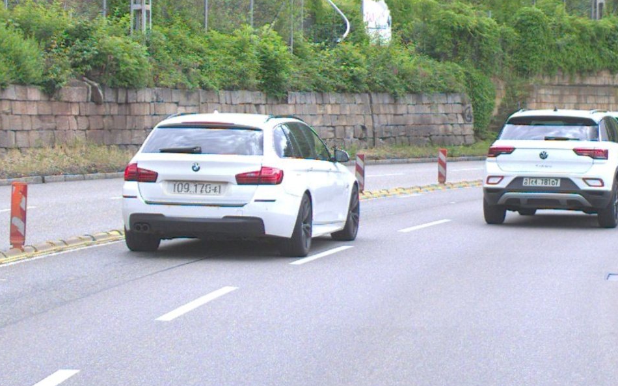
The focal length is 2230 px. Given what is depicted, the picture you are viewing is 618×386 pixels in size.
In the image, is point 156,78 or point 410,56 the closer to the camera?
point 156,78

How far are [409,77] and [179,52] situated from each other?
11594mm

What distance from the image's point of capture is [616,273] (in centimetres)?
2188

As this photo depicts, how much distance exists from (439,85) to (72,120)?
1914cm

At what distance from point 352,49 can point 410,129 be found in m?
2.78

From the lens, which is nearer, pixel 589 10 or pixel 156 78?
pixel 156 78

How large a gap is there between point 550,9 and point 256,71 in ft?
62.6

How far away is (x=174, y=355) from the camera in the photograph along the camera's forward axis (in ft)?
45.9

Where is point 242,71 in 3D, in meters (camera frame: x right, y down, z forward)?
(-1.48, -2.68, 49.50)

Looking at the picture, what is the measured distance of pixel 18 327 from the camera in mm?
15483

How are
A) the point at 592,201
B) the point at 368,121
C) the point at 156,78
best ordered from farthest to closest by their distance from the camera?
the point at 368,121 → the point at 156,78 → the point at 592,201

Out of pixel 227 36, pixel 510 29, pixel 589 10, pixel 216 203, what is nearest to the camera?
pixel 216 203

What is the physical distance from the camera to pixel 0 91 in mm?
39476

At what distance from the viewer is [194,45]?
48.7 meters

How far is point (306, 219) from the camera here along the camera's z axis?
72.2ft

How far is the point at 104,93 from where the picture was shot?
143 feet

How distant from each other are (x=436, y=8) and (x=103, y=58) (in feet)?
66.0

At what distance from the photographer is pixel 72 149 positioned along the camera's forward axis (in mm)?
41801

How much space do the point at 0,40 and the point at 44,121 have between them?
1.79 m

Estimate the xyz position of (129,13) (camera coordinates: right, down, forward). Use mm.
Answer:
(-3829, -3784, 47397)

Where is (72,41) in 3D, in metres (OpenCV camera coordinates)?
(-4.60, -2.93, 43.31)

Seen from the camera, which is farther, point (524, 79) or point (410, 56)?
point (524, 79)

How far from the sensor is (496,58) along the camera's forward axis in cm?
6478
